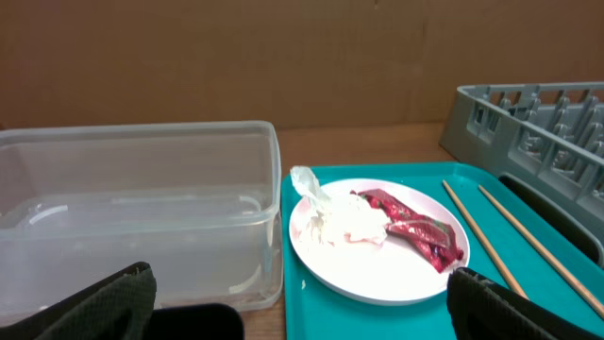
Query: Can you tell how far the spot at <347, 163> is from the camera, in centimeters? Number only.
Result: 49.8
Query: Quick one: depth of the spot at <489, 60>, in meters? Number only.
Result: 0.599
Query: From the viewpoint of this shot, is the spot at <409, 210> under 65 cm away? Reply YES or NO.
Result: YES
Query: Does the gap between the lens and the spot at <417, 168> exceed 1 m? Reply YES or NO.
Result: NO
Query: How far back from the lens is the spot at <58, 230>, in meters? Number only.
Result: 0.207
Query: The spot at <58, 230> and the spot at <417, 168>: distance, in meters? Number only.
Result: 0.422
